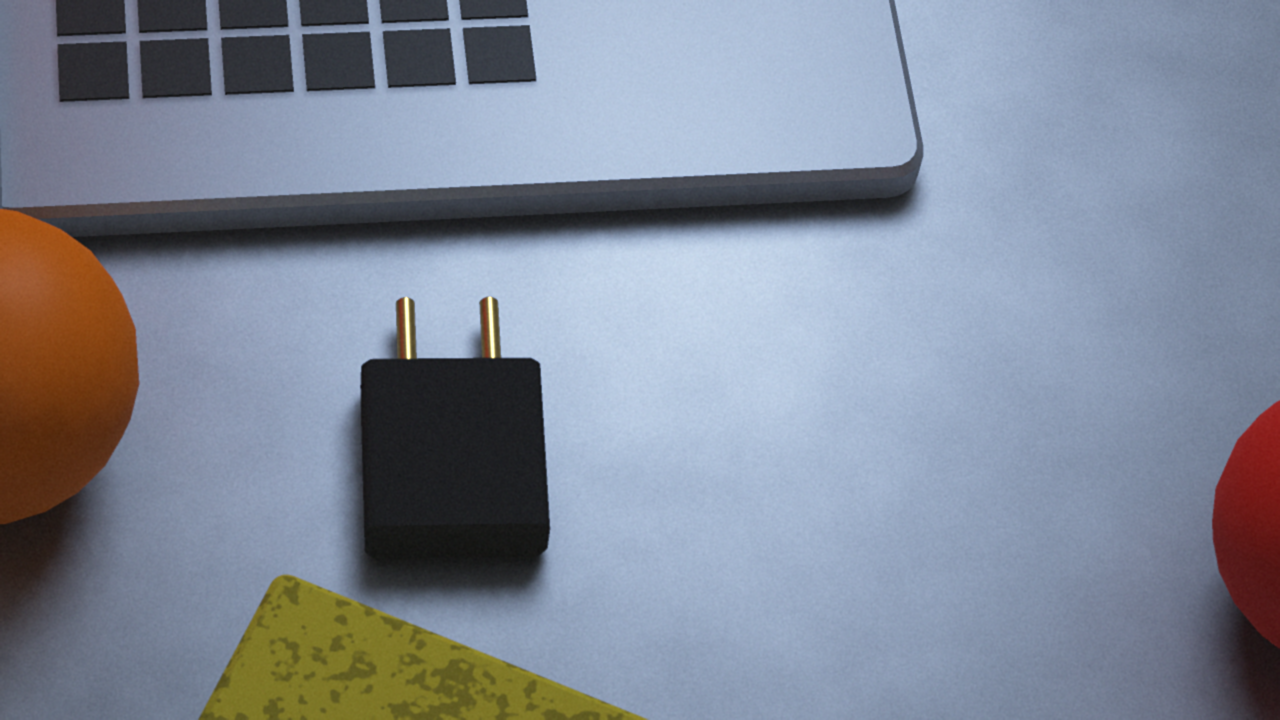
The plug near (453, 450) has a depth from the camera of 74.2 centimetres.
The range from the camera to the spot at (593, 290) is 78.4 centimetres.
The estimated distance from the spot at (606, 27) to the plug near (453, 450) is 12.4 centimetres.
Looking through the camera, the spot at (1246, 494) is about 71.9 centimetres away.
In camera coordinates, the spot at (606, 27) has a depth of 80.9 centimetres.
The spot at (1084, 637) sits 74.7 centimetres from the camera.
